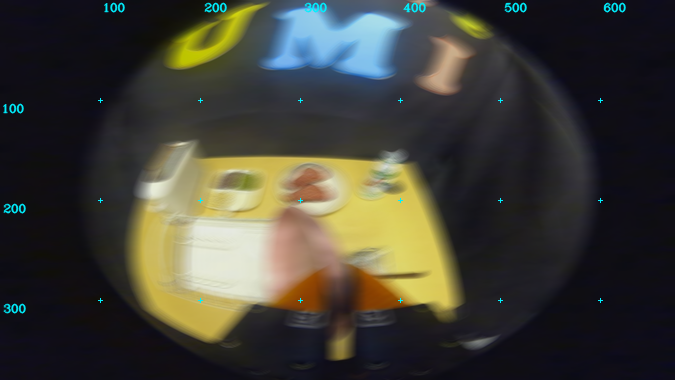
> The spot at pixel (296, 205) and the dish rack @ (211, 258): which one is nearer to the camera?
the dish rack @ (211, 258)
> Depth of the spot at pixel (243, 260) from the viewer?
348 mm
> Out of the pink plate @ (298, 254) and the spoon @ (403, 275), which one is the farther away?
the spoon
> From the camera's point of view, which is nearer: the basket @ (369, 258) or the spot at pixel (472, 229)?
the basket @ (369, 258)
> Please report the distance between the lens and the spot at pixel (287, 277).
216 mm
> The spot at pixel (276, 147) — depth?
573 mm
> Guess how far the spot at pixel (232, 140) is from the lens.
494 mm
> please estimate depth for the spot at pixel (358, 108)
478 mm
